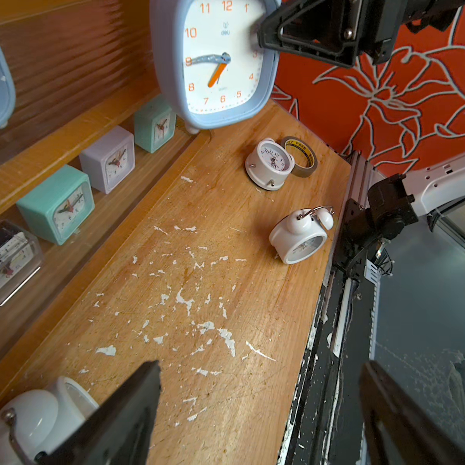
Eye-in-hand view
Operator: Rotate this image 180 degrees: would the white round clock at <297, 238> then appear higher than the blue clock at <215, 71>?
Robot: yes
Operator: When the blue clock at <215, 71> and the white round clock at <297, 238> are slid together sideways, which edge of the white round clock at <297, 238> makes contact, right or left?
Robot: left
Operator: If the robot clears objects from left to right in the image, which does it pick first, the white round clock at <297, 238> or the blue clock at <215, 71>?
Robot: the blue clock
